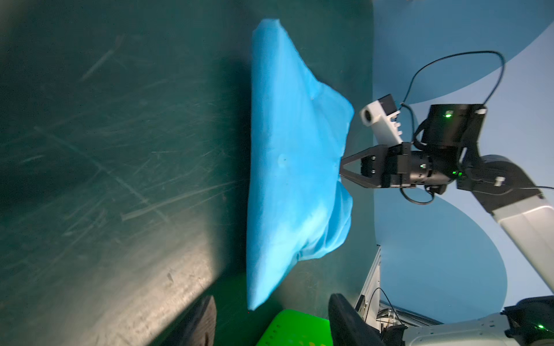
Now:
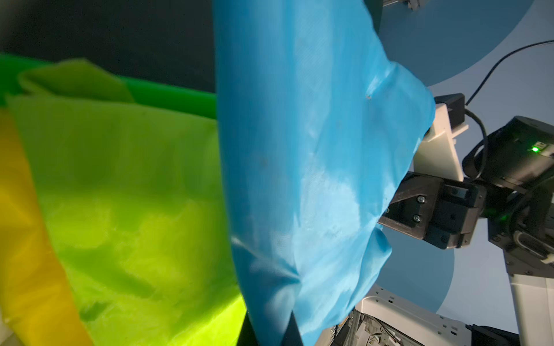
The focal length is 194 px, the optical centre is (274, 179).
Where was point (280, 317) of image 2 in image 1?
moved
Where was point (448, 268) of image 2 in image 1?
[503, 288]
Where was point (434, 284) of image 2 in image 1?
[487, 302]
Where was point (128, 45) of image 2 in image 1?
out of view
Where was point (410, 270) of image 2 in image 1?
[457, 288]
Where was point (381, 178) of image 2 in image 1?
moved
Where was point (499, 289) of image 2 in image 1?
out of view
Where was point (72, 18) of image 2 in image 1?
out of view
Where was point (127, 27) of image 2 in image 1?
out of view
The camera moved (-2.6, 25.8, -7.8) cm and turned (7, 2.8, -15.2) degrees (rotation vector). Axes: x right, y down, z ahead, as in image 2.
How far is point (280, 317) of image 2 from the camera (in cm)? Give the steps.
Match in image 1: it moved, so can't triangulate
Estimated depth: about 6.7 cm
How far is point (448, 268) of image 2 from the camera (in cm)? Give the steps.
Match in image 1: (503, 288)
Lens distortion: small, but non-square pixels can throw off triangulation
Estimated depth: about 62.0 cm
